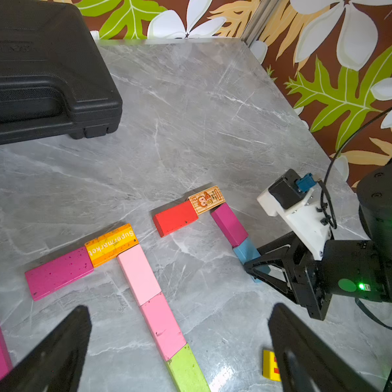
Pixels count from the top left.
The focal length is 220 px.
Input: How far does the hand need to go straight ahead to be even with the magenta block seen at (x=59, y=273) (centimetres)?
Output: Approximately 10.9 centimeters.
Input: How far left/right must the TCP travel to sit in line with the magenta block seen at (x=59, y=273) (centimetres)?
Output: Left: 12.6 centimeters.
